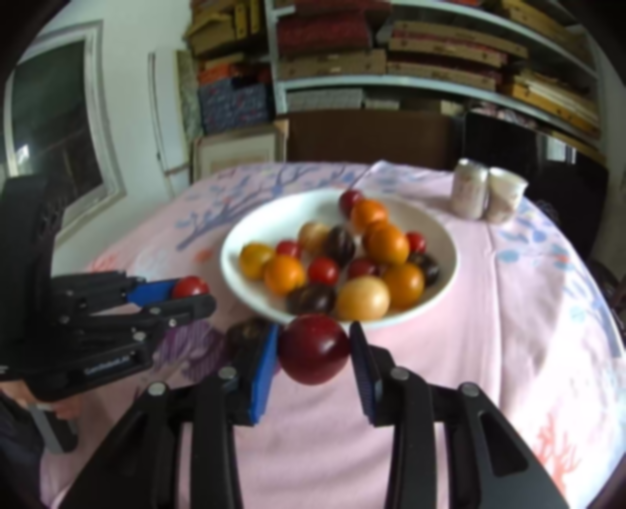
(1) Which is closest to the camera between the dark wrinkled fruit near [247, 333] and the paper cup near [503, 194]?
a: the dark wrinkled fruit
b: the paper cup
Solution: a
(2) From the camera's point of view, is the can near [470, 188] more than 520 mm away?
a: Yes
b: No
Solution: b
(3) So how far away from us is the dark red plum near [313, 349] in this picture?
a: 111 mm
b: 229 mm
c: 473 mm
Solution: a
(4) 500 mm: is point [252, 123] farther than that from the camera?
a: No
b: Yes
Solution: b
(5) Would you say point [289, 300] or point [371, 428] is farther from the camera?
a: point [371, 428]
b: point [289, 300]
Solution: b
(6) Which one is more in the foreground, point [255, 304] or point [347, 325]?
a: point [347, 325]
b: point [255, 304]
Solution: a
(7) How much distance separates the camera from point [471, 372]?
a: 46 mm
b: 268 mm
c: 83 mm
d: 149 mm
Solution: d
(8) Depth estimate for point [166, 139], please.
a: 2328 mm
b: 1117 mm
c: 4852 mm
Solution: b
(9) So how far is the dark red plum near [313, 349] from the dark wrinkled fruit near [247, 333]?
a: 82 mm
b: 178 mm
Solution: a
